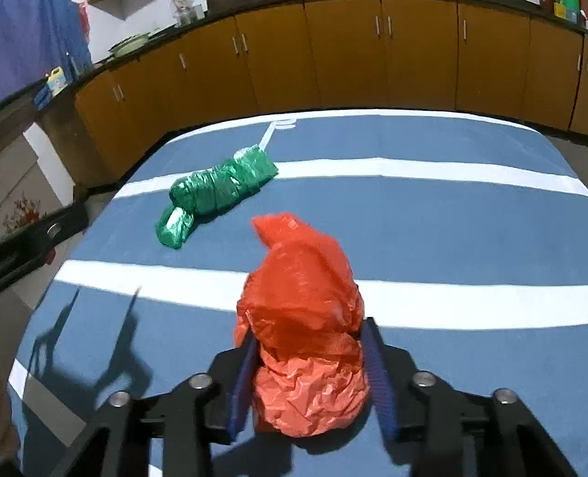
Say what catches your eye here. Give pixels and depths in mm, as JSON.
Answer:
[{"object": "green bag", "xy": [217, 192], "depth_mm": 217}, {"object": "orange bag", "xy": [302, 325], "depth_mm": 89}]

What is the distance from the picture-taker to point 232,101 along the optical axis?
1.543 m

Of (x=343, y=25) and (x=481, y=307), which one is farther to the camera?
(x=343, y=25)

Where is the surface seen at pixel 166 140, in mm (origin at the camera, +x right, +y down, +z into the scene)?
(-940, -731, 1848)

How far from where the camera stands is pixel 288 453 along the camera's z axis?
0.097 metres

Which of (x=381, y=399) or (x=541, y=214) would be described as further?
(x=541, y=214)

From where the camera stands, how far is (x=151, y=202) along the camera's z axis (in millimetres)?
274

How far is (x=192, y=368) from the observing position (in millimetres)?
136

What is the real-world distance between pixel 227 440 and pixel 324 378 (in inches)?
1.57

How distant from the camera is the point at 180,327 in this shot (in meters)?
0.157

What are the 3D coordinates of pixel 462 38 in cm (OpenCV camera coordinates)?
(79.1, -100.3, 93.6)

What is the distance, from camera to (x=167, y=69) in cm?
142.3

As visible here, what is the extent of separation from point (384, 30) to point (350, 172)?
1.320 meters

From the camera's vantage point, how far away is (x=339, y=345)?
0.093 meters

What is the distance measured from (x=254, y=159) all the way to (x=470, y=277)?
0.634ft

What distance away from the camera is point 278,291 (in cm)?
9.3

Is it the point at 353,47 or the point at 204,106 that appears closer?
the point at 353,47

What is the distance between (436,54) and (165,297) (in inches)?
59.78
